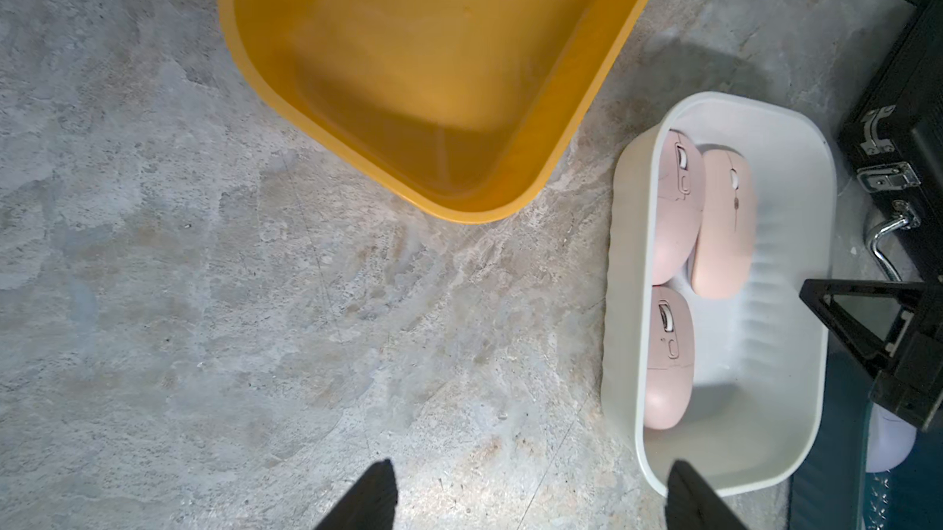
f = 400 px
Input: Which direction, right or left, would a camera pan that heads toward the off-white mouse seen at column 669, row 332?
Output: right
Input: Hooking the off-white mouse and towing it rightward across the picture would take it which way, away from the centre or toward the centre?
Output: away from the centre
